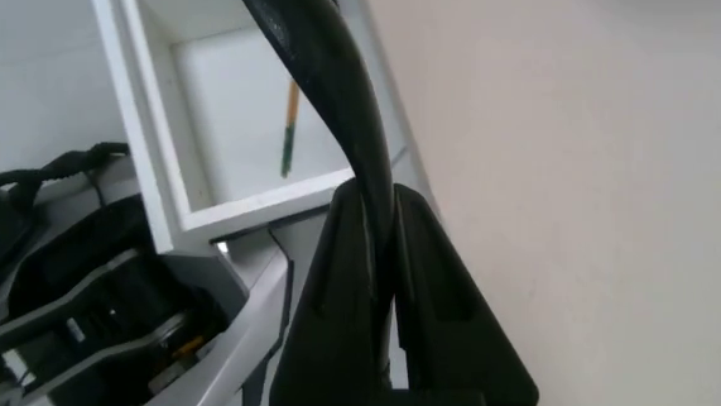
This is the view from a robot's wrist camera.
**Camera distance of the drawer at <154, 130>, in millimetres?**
Roughly 489 mm.

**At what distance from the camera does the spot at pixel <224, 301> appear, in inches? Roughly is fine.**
The camera is 31 in from the spot at pixel <224, 301>.

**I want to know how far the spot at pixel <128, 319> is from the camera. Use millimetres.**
The depth is 774 mm.

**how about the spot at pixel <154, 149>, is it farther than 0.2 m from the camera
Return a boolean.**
true

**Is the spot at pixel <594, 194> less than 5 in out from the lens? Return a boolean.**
false

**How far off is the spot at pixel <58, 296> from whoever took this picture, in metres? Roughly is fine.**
0.75 m from the camera.

